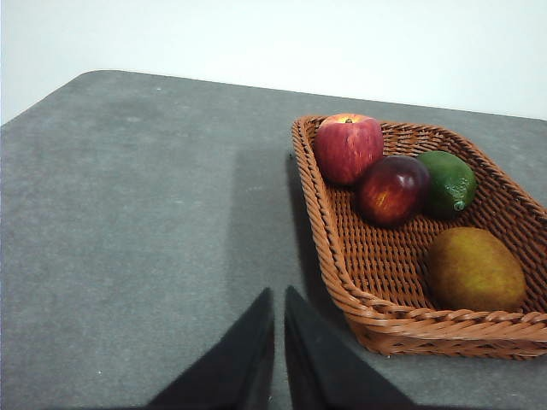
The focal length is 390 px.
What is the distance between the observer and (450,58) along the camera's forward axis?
0.688 meters

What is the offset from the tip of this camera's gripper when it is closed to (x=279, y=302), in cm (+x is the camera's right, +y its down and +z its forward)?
(-0.2, 3.9, 15.0)

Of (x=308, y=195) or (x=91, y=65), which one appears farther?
(x=91, y=65)

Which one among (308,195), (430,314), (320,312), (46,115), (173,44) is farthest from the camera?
(173,44)

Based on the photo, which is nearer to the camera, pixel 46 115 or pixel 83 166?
pixel 83 166

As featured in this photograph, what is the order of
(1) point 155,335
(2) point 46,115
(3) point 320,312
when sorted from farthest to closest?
(2) point 46,115
(3) point 320,312
(1) point 155,335

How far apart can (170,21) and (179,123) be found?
22.5 cm

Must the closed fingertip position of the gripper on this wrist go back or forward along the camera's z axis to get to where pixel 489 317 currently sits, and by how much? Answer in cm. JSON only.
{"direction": "forward", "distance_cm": 7.9}

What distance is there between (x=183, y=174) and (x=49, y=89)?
0.441 meters

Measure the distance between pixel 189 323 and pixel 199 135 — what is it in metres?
0.297

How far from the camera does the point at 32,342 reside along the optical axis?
22.3 centimetres

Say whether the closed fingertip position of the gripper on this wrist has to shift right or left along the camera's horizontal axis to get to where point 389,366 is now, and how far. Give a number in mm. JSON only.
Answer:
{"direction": "right", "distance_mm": 67}

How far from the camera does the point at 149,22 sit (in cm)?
62.9

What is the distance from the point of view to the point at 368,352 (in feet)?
0.810

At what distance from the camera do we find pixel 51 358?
21.7 cm

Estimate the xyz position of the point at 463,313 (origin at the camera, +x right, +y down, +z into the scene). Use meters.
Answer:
(0.095, 0.056, 0.202)

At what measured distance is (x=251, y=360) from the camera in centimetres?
8.1

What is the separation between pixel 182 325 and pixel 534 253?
26.1 centimetres

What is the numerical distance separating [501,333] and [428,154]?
0.717 ft

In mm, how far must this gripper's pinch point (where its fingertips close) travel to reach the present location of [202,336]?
138

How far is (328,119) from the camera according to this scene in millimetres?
396

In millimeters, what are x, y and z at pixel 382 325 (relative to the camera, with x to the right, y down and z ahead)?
(52, 61, 197)

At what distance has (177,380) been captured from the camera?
7.5 cm

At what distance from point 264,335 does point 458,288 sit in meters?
0.200

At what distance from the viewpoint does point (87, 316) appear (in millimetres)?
244

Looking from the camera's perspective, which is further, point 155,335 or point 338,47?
point 338,47

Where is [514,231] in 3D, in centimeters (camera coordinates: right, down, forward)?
(19.0, 2.1, 31.7)
